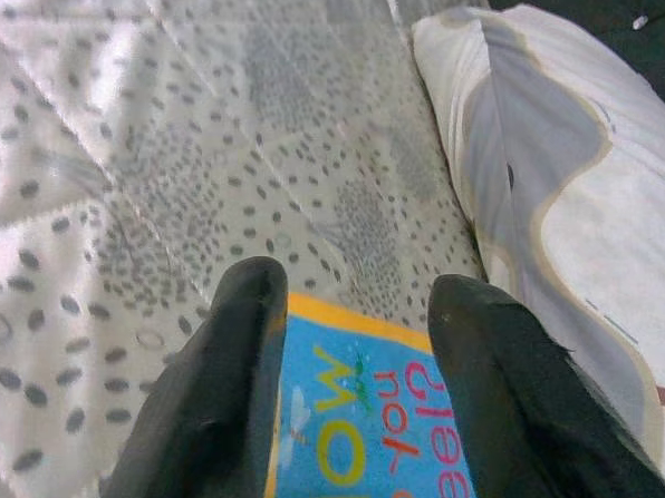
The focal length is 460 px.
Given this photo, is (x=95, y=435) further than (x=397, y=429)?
No

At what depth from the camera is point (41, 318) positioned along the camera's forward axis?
0.17m

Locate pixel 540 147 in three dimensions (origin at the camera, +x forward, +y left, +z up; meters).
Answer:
(0.376, -0.171, 0.084)

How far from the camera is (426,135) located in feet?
1.58

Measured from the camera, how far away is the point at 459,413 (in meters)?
0.08

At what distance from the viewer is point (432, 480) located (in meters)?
0.26

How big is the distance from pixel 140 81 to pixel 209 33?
0.08 metres

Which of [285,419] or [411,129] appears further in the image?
[411,129]

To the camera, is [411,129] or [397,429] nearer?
[397,429]

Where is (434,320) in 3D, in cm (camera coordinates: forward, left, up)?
(10.1, -2.3, -1.6)

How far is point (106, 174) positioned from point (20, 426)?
0.380ft

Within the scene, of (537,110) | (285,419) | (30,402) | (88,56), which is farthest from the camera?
(537,110)

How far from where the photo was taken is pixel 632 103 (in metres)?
0.39

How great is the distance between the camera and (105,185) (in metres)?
0.21

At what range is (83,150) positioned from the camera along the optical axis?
21.6cm

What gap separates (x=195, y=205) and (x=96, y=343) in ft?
0.29

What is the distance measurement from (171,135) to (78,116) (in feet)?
0.15

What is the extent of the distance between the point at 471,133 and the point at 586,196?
5.11 inches

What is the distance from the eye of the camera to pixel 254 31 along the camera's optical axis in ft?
1.17

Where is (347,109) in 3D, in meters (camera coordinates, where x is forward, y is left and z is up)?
(0.394, -0.013, 0.120)

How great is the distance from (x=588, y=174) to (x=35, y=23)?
1.199 ft

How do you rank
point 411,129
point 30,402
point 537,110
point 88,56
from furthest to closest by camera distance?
1. point 411,129
2. point 537,110
3. point 88,56
4. point 30,402

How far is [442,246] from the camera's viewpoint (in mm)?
399
